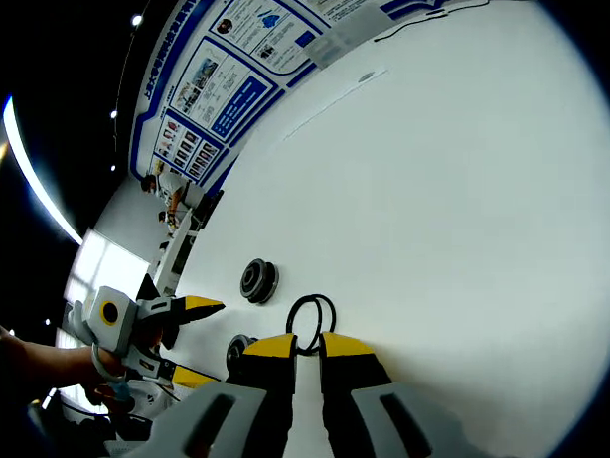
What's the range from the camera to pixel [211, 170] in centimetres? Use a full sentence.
In this image, the depth of pixel [211, 170] is roughly 315.2 cm.
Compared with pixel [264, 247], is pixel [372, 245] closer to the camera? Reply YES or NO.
YES
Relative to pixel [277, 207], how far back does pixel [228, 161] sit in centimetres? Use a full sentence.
Pixel [228, 161] is more remote from the camera than pixel [277, 207] by 267.2 cm.
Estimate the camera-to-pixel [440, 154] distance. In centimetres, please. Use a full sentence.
The z-distance from the camera to pixel [440, 154] is 12.7 cm.
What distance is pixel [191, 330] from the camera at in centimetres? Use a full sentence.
From where the picture was taken, pixel [191, 330] is about 30.7 cm away.
